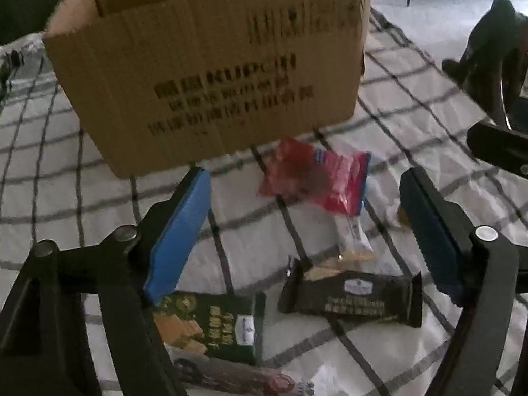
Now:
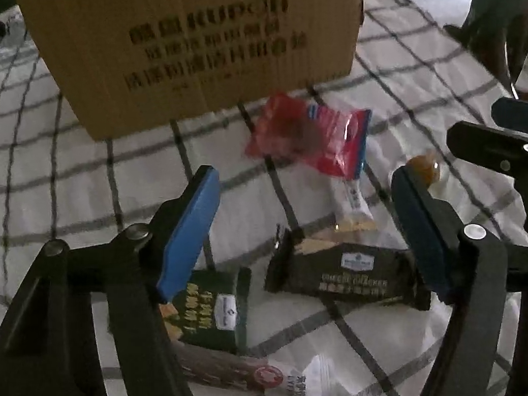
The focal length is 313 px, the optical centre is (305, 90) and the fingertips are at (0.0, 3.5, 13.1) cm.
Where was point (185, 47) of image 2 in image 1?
[204, 100]
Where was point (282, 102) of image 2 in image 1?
[291, 147]
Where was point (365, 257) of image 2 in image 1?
[364, 283]
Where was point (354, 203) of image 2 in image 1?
[356, 236]
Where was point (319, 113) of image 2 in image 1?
[325, 157]
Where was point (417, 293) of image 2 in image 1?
[411, 313]
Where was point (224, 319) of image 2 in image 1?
[243, 336]
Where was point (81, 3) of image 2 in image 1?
[108, 62]
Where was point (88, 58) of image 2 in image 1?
[115, 109]
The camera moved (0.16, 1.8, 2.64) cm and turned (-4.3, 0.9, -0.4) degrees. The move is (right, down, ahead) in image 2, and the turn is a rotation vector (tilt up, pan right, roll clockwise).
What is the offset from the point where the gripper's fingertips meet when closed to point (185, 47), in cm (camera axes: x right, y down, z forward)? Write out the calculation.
Match in image 1: (204, 100)
Lens distortion: too large to triangulate
Estimated depth ≈ 18.9 cm
Right of the camera ≈ -7.7 cm
Down from the camera ≈ -2.8 cm
Offset = (right, down, depth) - fingertips = (-7.7, -2.8, 18.9) - (0.0, 3.5, 13.1) = (-7.7, -6.3, 5.8) cm
Between the fingers? no
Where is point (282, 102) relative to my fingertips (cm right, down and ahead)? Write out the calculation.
Match in image 1: (291, 147)
Lens distortion: small
Without the rotation = (291, 147) rotated by (4.3, -0.9, 0.4) degrees = (286, 123)
Parallax in y = 123 - 102 = 21 px
Pixels from centre = 123 - 90 = 33 px
Depth = (focal length × move down - pixels from centre × move ahead) / parallax = (313 × 1.8 - 33 × 2.64) / 21 = (563.4 - 87.12) / 21 = 476.28 / 21 = 22.7 cm
Right of the camera = (x - centre x) × depth / focal length = (282 - 305) × 22.7 / 313 = -1.7 cm
Down from the camera = (y - centre y) × depth / focal length = (102 - 90) × 22.7 / 313 = 0.9 cm
Offset = (right, down, depth) - fingertips = (-1.7, 0.9, 22.7) - (0.0, 3.5, 13.1) = (-1.7, -2.6, 9.6) cm
Between the fingers? no
